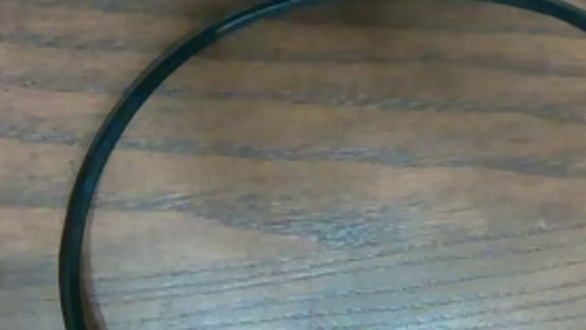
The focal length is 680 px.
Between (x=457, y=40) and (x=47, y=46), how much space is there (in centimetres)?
10.0

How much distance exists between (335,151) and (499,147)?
0.142ft

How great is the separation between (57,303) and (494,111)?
121 millimetres

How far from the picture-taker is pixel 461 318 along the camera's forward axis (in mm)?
178

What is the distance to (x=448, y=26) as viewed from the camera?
0.174 m

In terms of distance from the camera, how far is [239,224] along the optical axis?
7.01 inches

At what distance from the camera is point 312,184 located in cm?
17.7

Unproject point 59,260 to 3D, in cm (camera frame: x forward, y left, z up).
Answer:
(17.8, 5.5, -2.3)

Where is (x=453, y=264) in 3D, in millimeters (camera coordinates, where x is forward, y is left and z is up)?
(177, -43, -27)

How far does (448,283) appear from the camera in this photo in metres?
0.178

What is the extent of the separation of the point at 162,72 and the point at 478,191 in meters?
0.085

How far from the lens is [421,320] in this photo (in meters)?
0.178

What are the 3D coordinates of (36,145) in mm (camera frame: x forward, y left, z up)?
(178, 60, 4)

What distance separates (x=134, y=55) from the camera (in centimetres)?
17.7

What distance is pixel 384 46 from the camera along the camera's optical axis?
0.574ft

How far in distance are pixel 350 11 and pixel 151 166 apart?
0.063 m

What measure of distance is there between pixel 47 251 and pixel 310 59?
80mm

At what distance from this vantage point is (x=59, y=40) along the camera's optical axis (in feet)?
0.580
